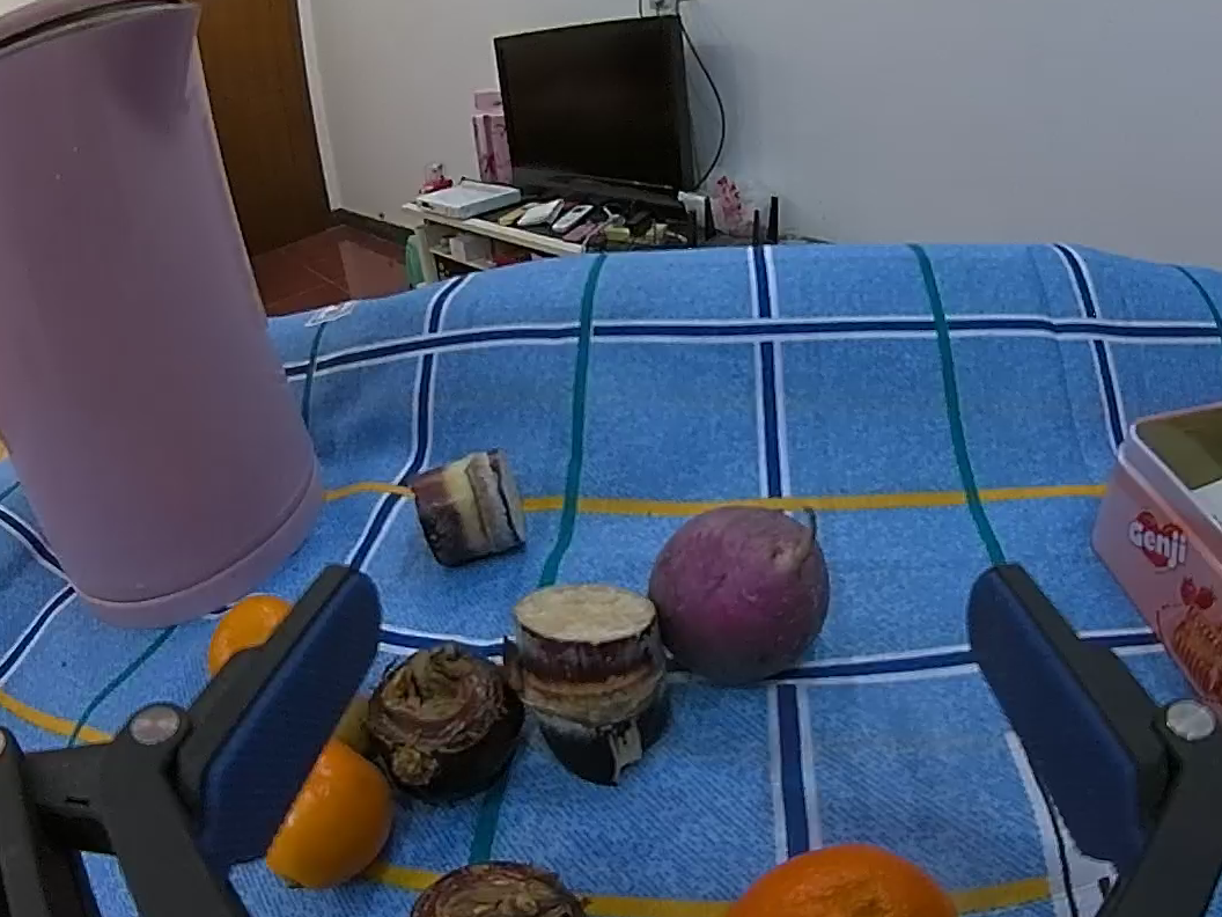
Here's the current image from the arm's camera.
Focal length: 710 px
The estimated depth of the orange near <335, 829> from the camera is 12.8 cm.
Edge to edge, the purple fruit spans 4.8 cm.
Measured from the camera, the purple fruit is 17.3 cm away.
